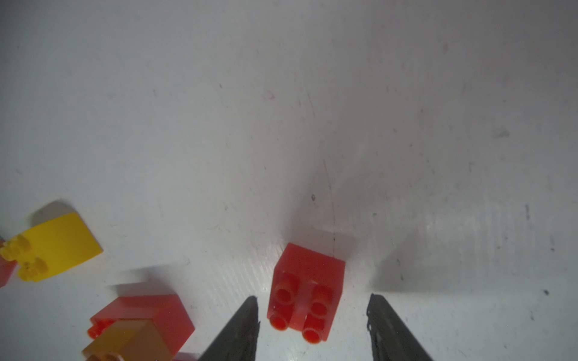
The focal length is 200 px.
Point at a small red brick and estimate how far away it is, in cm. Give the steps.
Pixel: (308, 290)
Edge pixels: (271, 283), (338, 305)
Size in the image = √((338 − 271)² + (305 − 283)²) = 71 px
True size ≈ 3.0 cm
Distance from the camera = focal length × true size / size in the image = 200 × 3.0 / 71 = 8.5 cm
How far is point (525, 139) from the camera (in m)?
0.07
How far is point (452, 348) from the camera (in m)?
0.10
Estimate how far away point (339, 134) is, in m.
0.08
